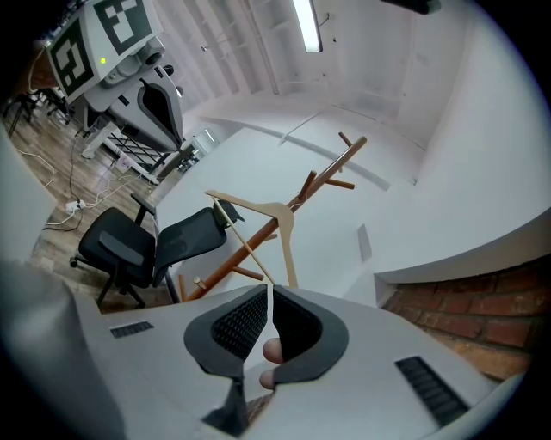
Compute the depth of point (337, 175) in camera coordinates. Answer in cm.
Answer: 100.5
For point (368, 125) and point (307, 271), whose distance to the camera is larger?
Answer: point (368, 125)
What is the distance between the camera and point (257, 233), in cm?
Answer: 35.7
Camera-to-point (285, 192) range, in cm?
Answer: 106.6
